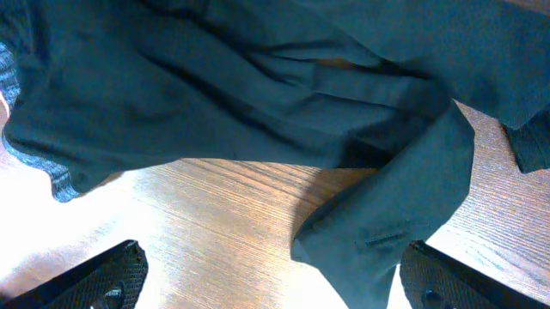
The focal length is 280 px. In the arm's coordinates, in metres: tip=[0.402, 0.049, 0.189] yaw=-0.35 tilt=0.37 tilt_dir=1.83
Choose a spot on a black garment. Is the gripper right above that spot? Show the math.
Black garment: at (163, 81)
Going straight down, the gripper lands at: (315, 164)
Error right in the picture ≈ -0.162 m
Error up in the picture ≈ 0.085 m
Picture right, in the arm's axes = (cos(yaw), sin(yaw)) = (cos(-0.35), sin(-0.35)) = (0.939, -0.343)
Picture up, in the arm's axes = (-sin(yaw), cos(yaw)) = (0.343, 0.939)
Move = error right * picture right + error up * picture up = -0.162 * (0.939, -0.343) + 0.085 * (0.343, 0.939) = (-0.123, 0.135) m
Goal = tip + move = (0.402, 0.049) + (-0.123, 0.135) = (0.279, 0.184) m
Length of the move = sqrt((-0.123)^2 + 0.135^2) = 0.183 m
Lined up (within 0.02 m)? 0.183 >= 0.02, so no
